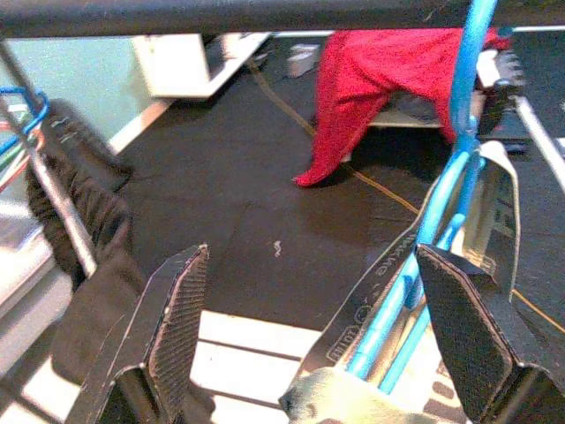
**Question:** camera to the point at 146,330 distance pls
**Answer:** about 7.3 cm

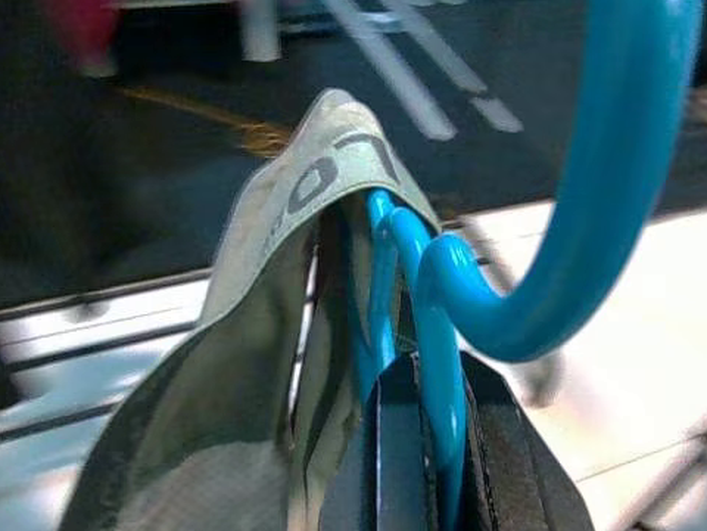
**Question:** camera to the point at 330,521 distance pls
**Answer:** about 6.8 cm

